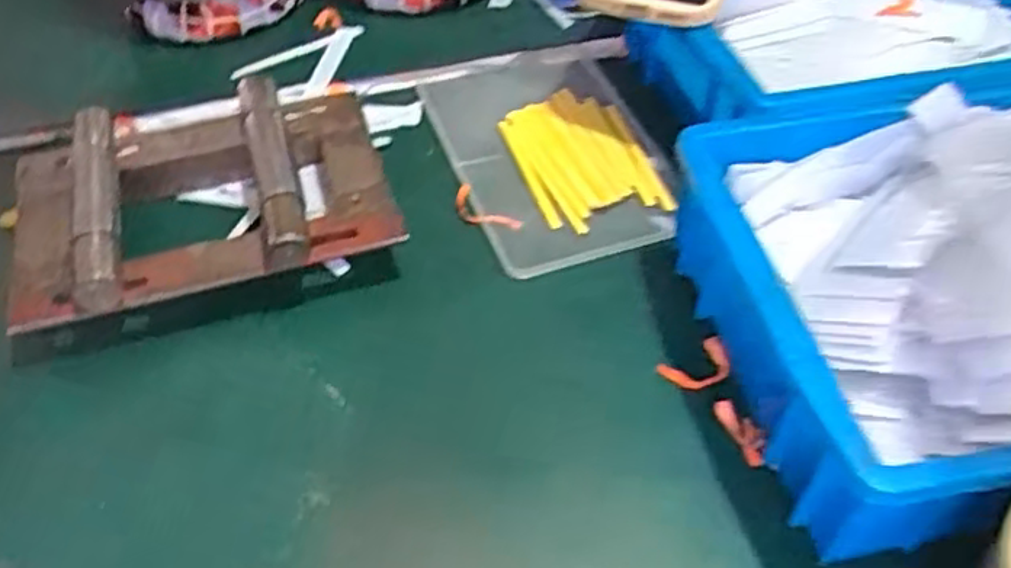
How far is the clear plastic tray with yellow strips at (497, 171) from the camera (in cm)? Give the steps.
Edge pixels: (457, 180), (643, 127)
Physical size ≈ 11.8 cm
Size in pixels = √((643 − 457)² + (180 − 127)²) = 193 px
Focal length ≈ 890 px
Depth = focal length × physical size ÷ size in pixels = 890 × 11.8 ÷ 193 = 54.4 cm
